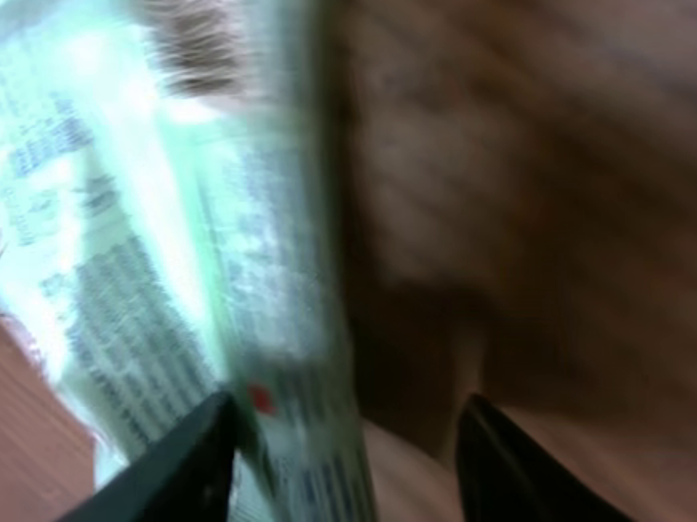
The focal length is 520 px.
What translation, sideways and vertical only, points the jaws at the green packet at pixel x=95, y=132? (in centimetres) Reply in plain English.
For a straight-on approach to the green packet at pixel x=95, y=132, shift the end effector 5.1 centimeters to the left and 4.6 centimeters up.
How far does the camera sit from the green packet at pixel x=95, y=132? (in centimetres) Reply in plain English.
The estimated depth of the green packet at pixel x=95, y=132 from the camera is 10.6 centimeters.
